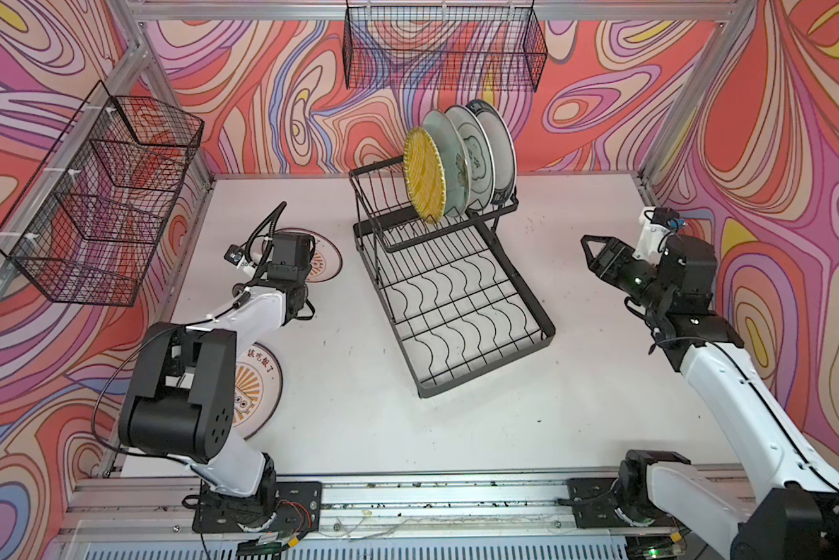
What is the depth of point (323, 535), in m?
0.730
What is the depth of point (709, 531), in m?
0.519
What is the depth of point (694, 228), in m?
1.077
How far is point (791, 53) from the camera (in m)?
0.801
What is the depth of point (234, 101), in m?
1.095
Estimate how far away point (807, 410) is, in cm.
77.8
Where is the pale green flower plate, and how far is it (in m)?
(445, 135), 0.825 m
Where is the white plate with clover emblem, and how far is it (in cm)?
(482, 185), 84.8 cm
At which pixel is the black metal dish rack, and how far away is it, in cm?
(472, 307), 96.5 cm
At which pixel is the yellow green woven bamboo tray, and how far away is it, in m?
(422, 171), 0.867 m
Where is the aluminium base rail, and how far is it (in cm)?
(568, 524), 74.7 cm
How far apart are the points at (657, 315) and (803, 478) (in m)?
0.234
